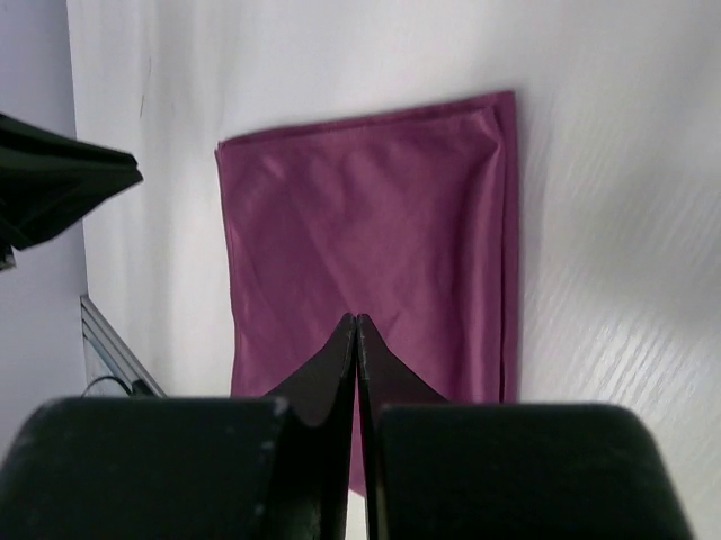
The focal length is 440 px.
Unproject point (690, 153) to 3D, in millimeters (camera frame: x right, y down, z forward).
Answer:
(112, -40, 149)

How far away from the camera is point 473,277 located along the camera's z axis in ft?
0.692

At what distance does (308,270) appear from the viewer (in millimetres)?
297

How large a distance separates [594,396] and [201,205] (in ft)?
1.077

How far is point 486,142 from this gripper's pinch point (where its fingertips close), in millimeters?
103

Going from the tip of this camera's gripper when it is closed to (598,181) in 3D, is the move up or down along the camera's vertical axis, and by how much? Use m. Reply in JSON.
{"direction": "up", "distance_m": 0.052}

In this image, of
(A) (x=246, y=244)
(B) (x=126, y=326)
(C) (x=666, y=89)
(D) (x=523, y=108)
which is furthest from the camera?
(B) (x=126, y=326)

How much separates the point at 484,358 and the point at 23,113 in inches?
24.66

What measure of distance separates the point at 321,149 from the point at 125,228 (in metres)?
0.360

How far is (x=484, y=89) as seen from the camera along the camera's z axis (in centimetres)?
19.4

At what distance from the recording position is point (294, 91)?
27.7cm

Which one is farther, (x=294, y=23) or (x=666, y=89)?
(x=294, y=23)

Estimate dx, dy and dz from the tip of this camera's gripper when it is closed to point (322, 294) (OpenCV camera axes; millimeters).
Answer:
(-23, -2, 142)

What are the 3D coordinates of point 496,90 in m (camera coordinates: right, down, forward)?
(0.058, -0.078, 0.190)

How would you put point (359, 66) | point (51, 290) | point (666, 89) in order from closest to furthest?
point (666, 89) < point (359, 66) < point (51, 290)

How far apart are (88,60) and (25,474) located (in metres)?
0.604

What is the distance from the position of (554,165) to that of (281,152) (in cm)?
17.7

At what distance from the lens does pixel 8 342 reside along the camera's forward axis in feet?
2.104

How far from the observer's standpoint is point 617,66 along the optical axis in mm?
159

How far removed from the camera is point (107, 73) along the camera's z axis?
1.536ft

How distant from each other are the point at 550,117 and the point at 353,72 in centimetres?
11.4

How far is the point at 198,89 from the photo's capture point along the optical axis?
350mm

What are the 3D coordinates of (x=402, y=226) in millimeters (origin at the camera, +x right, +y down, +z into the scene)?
(22, -23, 237)

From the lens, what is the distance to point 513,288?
0.662 feet

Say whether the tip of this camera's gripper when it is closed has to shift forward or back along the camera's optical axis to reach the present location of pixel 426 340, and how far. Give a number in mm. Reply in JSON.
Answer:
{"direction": "forward", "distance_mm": 89}

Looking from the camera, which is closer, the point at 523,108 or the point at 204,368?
the point at 523,108

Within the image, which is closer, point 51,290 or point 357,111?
point 357,111
